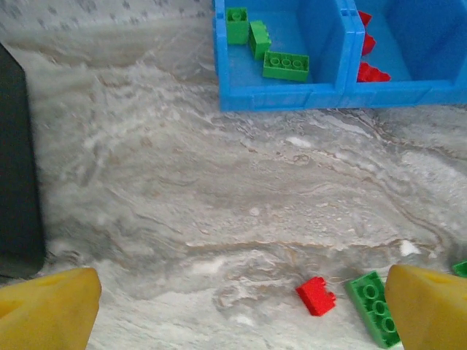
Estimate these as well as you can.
- Compute the real length of the green brick at <279, 65>. [millimeters] Format: JSON
- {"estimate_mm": 66}
- What's the minimum gripper opening that fits around the red lego at <319, 300>? [millimeters] Format: JSON
- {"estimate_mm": 25}
- Estimate the camera's range to the green brick at <279, 65>. [millimeters] Format: JSON
- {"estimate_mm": 413}
